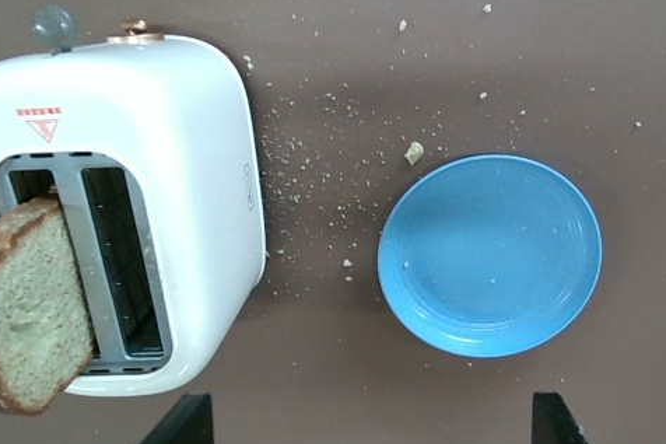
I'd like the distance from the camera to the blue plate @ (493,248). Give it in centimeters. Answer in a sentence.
Looking through the camera, the blue plate @ (493,248) is about 49.2 cm away.
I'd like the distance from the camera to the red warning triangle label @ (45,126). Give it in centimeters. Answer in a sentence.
Looking through the camera, the red warning triangle label @ (45,126) is about 29.4 cm away.
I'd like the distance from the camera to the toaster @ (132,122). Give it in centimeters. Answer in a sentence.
Looking through the camera, the toaster @ (132,122) is about 29.7 cm away.
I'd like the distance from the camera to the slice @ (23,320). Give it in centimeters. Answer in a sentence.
Looking through the camera, the slice @ (23,320) is about 29.1 cm away.
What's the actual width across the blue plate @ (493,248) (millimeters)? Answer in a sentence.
The real width of the blue plate @ (493,248) is roughly 197 mm.
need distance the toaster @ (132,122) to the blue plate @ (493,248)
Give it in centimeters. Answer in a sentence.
The direct distance between the toaster @ (132,122) and the blue plate @ (493,248) works out to 31.3 cm.
